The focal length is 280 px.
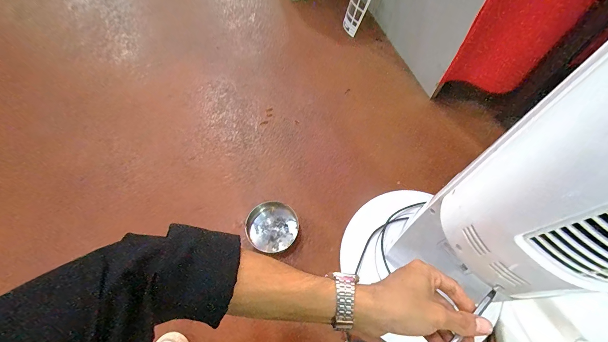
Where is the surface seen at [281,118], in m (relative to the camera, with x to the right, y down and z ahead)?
(-0.066, -0.153, 0.817)

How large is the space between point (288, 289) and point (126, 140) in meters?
0.81

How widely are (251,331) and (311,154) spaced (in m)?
0.44

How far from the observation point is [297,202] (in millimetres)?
697

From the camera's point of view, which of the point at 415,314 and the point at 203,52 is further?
the point at 203,52

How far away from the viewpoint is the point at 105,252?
0.859 ft

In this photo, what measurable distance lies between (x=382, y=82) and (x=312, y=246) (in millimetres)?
566

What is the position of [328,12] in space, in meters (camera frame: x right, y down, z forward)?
(0.092, -0.592, 1.035)

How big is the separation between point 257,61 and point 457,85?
0.63 m

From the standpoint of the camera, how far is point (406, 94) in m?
0.85

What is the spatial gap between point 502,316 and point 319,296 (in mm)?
529

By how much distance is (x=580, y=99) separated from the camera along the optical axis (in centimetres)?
19.7

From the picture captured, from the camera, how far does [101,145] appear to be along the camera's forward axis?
868 millimetres

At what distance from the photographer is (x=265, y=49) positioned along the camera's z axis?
0.95 m

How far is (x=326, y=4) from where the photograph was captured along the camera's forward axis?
3.448ft

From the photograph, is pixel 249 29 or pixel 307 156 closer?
pixel 307 156

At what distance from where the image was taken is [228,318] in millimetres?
582

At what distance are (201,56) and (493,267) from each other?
999mm

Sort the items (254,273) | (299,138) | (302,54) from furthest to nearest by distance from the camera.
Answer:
(302,54), (299,138), (254,273)

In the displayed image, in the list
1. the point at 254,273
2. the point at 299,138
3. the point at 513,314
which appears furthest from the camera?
the point at 299,138

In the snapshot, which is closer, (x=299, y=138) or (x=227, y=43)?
(x=299, y=138)

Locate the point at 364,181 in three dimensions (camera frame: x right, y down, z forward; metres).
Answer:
(0.158, 0.027, 0.727)

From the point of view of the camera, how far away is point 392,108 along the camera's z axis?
842 mm
